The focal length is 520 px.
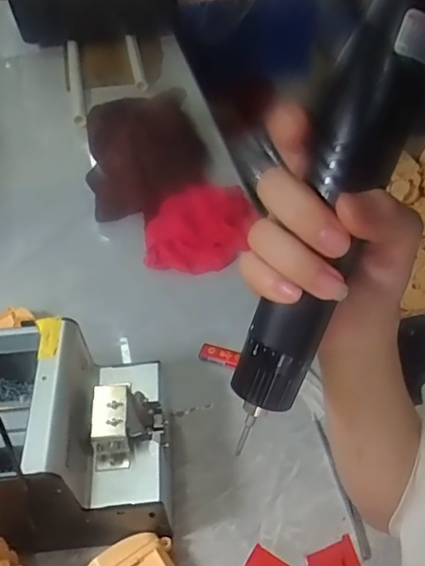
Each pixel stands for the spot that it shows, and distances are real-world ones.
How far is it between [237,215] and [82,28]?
0.60 metres

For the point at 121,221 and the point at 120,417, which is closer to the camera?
the point at 120,417

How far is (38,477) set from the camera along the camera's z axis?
0.31 m

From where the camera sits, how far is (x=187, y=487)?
446mm

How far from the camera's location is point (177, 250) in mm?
628

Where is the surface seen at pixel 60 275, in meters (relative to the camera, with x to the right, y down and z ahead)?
(-0.184, -0.007, 0.646)

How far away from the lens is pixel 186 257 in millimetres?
626

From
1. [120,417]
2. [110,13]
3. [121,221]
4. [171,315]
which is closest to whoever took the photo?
[120,417]

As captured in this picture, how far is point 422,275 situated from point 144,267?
0.42 m

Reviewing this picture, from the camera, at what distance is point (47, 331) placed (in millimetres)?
389

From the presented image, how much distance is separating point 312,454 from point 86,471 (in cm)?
20.4

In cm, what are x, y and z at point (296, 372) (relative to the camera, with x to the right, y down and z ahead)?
(4.0, 4.3, 24.3)

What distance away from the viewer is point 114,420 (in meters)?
0.38

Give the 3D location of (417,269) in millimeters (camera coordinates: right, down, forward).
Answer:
(311, -20, 778)

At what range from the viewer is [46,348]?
1.231ft

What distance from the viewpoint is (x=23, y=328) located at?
397 mm

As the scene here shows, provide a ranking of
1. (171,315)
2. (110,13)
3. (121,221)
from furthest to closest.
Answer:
(110,13) > (121,221) > (171,315)

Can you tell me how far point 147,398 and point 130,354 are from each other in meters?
0.16

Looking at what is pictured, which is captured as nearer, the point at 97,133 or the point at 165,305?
the point at 165,305

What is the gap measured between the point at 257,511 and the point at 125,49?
0.87 metres

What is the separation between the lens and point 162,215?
0.65 metres

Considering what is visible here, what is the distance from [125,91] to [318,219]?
30.44 inches

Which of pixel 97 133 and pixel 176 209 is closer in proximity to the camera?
pixel 176 209
